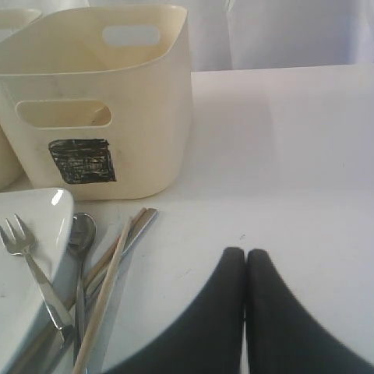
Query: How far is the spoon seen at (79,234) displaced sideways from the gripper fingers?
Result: 14.7 centimeters to the left
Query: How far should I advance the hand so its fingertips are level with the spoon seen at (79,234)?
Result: 20.7 centimeters
